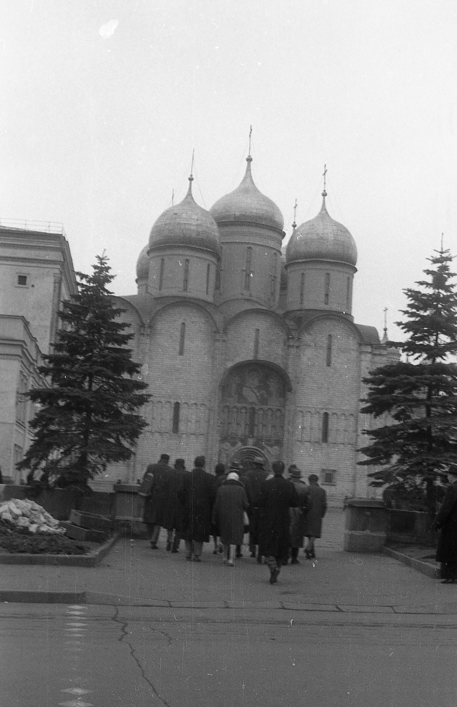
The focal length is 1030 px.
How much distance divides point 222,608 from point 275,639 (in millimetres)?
1882

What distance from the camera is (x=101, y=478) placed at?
155 feet

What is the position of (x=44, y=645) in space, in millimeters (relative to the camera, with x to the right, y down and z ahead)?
(-1170, 1853, 6512)

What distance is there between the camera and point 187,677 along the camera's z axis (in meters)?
5.86

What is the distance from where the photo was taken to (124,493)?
57.0ft

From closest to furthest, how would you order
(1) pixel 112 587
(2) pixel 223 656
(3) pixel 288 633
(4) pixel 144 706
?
1. (4) pixel 144 706
2. (2) pixel 223 656
3. (3) pixel 288 633
4. (1) pixel 112 587

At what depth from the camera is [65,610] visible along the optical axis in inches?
335

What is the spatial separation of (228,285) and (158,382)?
8035 mm

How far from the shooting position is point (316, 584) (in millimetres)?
11445

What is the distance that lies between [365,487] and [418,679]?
1625 inches

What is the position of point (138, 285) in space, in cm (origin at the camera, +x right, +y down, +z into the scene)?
(-511, -383, 5816)

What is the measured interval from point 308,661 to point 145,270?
5177 cm

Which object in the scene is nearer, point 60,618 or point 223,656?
point 223,656

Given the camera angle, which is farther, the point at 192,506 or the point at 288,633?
the point at 192,506

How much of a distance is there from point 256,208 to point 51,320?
1523 centimetres

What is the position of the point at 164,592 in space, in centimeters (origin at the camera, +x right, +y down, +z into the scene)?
(-63, 235, 1010)

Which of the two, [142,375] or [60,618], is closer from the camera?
[60,618]

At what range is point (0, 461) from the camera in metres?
28.9

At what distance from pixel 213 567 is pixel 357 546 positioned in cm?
416

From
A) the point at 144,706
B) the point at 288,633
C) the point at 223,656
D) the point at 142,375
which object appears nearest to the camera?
the point at 144,706

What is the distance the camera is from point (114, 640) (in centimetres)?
699

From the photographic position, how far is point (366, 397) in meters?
22.1

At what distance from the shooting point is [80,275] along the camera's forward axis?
19719 mm
